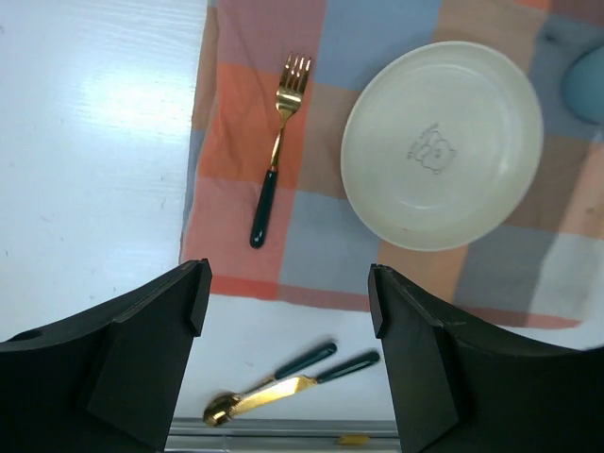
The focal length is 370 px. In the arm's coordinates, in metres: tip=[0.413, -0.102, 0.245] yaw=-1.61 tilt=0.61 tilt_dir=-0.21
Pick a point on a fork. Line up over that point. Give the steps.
Fork: pixel (274, 151)
Spot straight below the gripper: (270, 183)
Offset right in the image: about 0.004 m
Offset up in the image: about 0.031 m
Image right, in the arm's axes = (cos(yaw), sin(yaw)) = (cos(-1.61), sin(-1.61)) = (-0.039, -0.999)
Image up, in the arm's axes = (-sin(yaw), cos(yaw)) = (0.999, -0.039)
Move = offset right * image right + offset up * image up = 0.004 * (-0.039, -0.999) + 0.031 * (0.999, -0.039) = (0.031, -0.005) m
New position = tip + move = (0.413, -0.102) + (0.031, -0.005) = (0.444, -0.107) m
Length of the move = sqrt(0.031^2 + (-0.005)^2) = 0.031 m
Lined up before moving (within 0.02 m)? 0.031 >= 0.02, so no
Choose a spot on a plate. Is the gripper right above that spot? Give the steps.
Plate: pixel (442, 146)
Spot straight below the gripper: (270, 183)
Offset right in the image: about 0.173 m
Offset up in the image: about 0.036 m
Image right, in the arm's axes = (cos(yaw), sin(yaw)) = (cos(-1.61), sin(-1.61)) = (-0.039, -0.999)
Image up, in the arm's axes = (-sin(yaw), cos(yaw)) = (0.999, -0.039)
Move = offset right * image right + offset up * image up = 0.173 * (-0.039, -0.999) + 0.036 * (0.999, -0.039) = (0.029, -0.174) m
New position = tip + move = (0.413, -0.102) + (0.029, -0.174) = (0.442, -0.276) m
Length of the move = sqrt(0.029^2 + (-0.174)^2) = 0.176 m
Lined up (within 0.02 m)? 0.176 >= 0.02, so no
